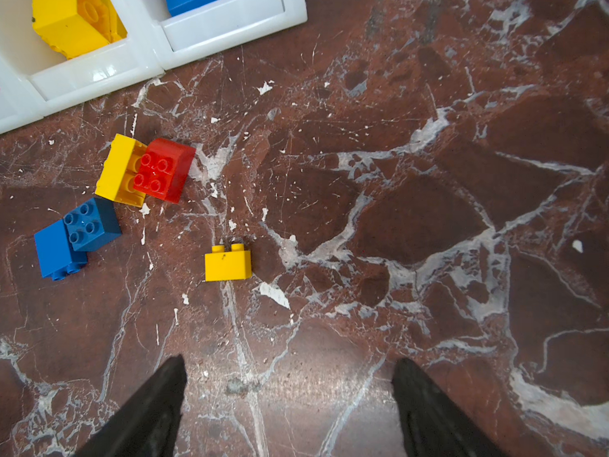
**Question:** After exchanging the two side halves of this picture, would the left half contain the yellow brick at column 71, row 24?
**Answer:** No

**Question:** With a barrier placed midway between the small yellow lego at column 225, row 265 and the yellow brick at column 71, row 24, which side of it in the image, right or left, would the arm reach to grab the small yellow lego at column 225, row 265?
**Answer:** Right

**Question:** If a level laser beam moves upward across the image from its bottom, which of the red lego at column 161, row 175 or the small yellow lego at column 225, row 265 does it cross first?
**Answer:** The small yellow lego

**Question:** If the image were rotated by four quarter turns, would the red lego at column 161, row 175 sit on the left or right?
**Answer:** Left

